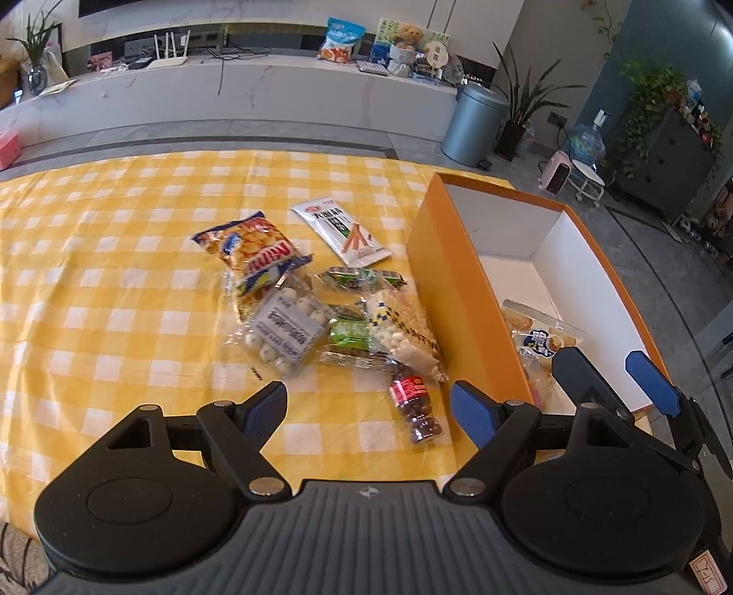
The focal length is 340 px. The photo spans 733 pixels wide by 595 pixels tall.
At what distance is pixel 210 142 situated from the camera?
4.064 feet

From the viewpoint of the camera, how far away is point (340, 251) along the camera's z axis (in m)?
0.385

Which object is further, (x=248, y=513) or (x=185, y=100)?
(x=185, y=100)

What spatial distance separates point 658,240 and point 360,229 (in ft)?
8.722

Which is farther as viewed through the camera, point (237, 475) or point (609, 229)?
point (609, 229)

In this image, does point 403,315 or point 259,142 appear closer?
point 403,315

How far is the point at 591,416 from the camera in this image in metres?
0.081

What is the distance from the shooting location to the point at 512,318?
33.5cm

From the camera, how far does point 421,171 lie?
1.872ft

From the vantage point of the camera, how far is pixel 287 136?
4.503 ft

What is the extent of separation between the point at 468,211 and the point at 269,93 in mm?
1407

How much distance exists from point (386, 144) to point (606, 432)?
5.379 ft

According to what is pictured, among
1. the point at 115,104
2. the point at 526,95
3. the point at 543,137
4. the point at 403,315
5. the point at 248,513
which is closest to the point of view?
the point at 248,513

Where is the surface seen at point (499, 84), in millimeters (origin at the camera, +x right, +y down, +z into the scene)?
(764, -1323, 1620)

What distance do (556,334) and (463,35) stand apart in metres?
1.853

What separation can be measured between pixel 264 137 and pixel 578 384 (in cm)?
152.8

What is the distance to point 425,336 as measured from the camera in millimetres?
307

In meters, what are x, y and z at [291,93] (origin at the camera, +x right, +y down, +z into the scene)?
(-0.369, -0.995, 1.346)

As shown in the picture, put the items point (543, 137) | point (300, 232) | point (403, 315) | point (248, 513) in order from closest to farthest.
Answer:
point (248, 513)
point (403, 315)
point (300, 232)
point (543, 137)

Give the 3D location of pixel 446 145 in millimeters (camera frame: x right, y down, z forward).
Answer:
(379, -812, 1561)

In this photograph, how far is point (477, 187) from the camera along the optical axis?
0.367 metres

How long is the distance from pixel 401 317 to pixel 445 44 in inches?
72.32

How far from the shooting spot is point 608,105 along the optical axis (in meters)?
1.665
